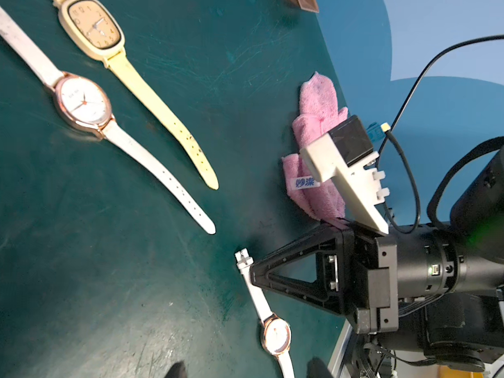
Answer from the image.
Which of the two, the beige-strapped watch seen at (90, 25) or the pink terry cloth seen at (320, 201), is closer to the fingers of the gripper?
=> beige-strapped watch
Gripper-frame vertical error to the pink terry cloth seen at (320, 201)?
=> down 5.0 cm
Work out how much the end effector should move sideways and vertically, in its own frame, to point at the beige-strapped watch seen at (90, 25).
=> left 10.1 cm; up 10.7 cm
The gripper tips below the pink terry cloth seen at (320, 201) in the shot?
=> yes
